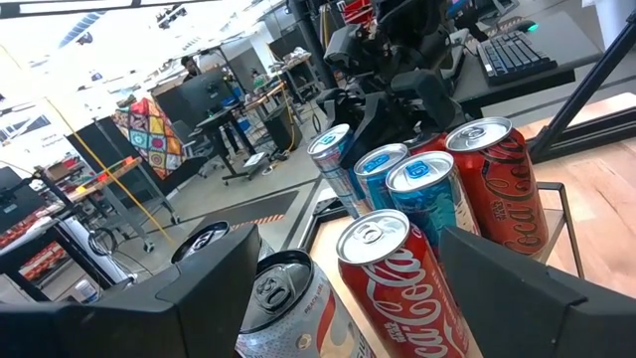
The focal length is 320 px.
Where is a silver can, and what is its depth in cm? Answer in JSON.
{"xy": [372, 168], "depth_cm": 28.4}
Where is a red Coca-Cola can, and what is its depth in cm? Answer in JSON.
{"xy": [388, 264], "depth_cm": 19.6}
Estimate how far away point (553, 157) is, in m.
0.62
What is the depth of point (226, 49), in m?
4.95
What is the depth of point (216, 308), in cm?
7.2
